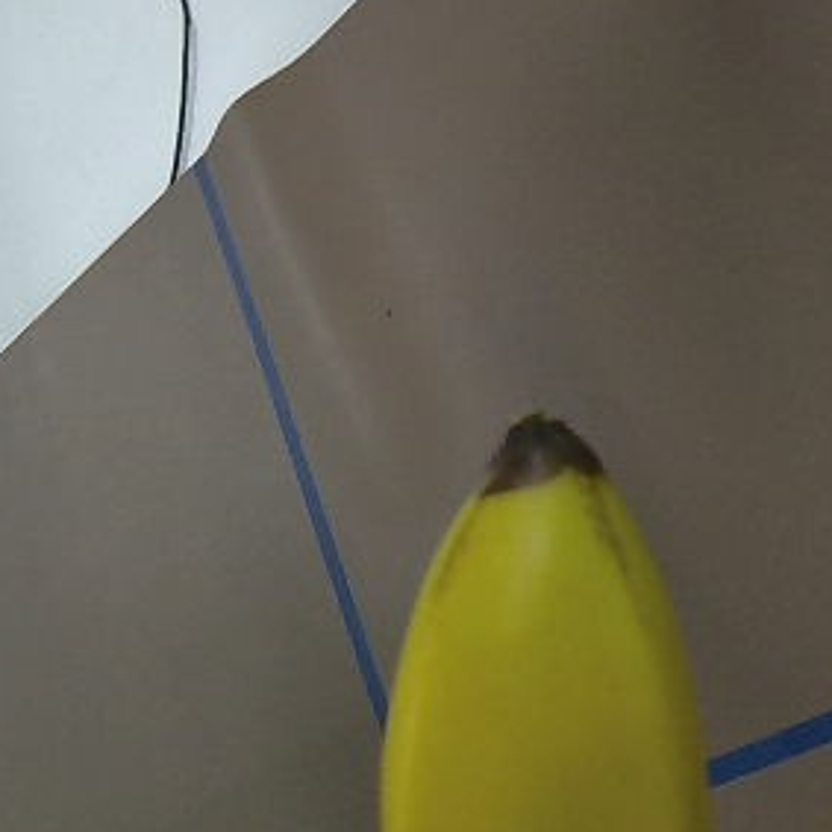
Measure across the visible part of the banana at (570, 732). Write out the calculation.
Physical size ≈ 3.2 cm
Endpoints: (389, 732), (698, 732)
Size in pixels = 698 − 389 = 309 px
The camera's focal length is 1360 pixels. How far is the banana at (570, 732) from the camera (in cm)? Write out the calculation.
Depth = focal length × physical size / size in pixels = 1360 × 3.2 / 309 = 14.1 cm
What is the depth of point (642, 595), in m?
0.139
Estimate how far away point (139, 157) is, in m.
0.980
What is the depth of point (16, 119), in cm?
109.7
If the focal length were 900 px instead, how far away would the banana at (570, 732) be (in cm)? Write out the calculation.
Depth = focal length × physical size / size in pixels = 900 × 3.2 / 309 = 9.3 cm
